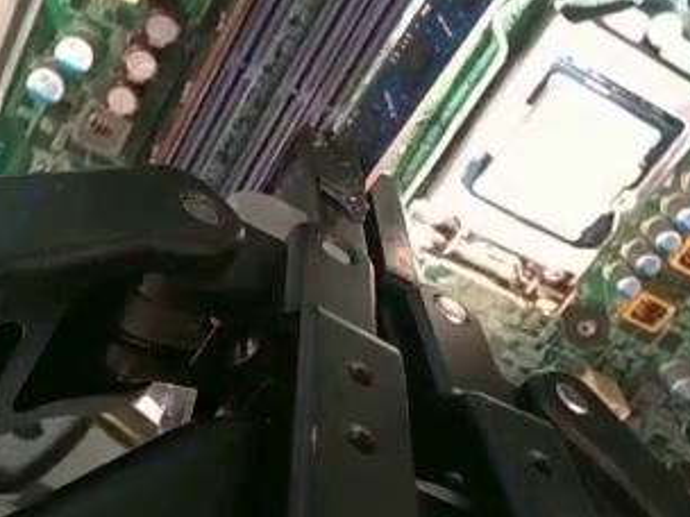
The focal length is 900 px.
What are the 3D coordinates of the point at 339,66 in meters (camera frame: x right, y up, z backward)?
(-0.001, 0.041, -0.192)

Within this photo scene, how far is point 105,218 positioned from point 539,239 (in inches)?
5.52

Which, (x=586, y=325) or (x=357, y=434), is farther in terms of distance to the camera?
(x=586, y=325)

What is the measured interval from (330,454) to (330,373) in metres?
0.013

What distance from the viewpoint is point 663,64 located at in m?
0.197

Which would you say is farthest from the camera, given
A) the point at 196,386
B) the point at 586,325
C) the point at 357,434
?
the point at 586,325

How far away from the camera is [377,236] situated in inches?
5.73

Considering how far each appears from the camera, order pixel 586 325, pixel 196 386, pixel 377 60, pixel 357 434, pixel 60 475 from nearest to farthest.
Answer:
pixel 357 434
pixel 196 386
pixel 377 60
pixel 586 325
pixel 60 475

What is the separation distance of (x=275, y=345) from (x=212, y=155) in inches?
4.10

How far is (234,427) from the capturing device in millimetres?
87

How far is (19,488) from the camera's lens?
27.3 cm

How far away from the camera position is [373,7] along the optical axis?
0.608 feet

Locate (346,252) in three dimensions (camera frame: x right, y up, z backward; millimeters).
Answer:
(0, 1, -131)

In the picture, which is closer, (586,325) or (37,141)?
(37,141)

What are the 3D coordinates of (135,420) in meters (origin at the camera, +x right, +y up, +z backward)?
(-0.056, -0.044, -0.239)

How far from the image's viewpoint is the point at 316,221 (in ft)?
0.445

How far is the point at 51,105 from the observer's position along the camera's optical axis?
198 mm

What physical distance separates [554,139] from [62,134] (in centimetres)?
11.2

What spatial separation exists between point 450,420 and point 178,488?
0.121ft

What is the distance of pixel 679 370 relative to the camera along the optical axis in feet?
0.814

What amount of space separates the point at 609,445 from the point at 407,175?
10.8 cm

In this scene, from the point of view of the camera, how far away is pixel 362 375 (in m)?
0.095

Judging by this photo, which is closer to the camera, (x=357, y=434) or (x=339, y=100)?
(x=357, y=434)
